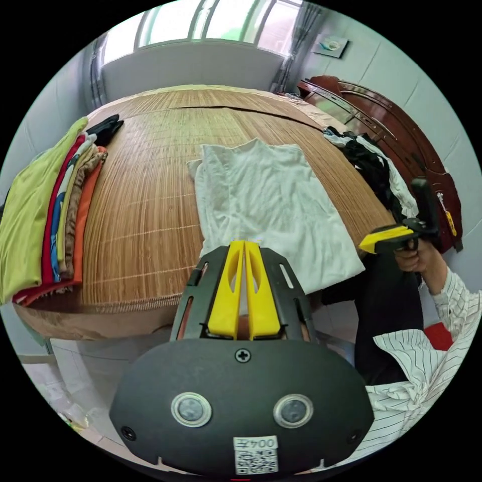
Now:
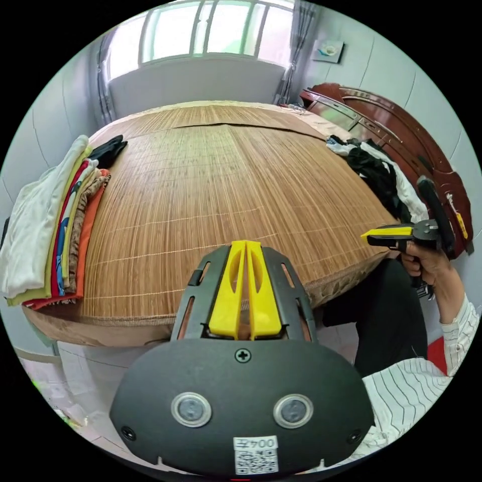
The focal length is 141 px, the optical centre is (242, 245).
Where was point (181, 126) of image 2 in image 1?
[180, 107]
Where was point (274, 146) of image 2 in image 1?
[276, 132]
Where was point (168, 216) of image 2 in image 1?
[179, 191]
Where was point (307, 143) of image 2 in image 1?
[306, 132]
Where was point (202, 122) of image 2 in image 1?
[202, 104]
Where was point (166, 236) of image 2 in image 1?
[180, 210]
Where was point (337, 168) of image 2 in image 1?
[335, 158]
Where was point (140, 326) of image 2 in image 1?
[157, 308]
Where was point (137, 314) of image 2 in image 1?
[153, 295]
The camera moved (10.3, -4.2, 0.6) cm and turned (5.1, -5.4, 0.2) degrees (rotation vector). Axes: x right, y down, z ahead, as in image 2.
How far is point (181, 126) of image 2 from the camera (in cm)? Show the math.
In image 1: (180, 107)
Lens distortion: too large to triangulate
Estimated depth ≈ 97.8 cm
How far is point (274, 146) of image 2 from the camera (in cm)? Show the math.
In image 1: (276, 132)
Lens distortion: too large to triangulate
Estimated depth ≈ 91.9 cm
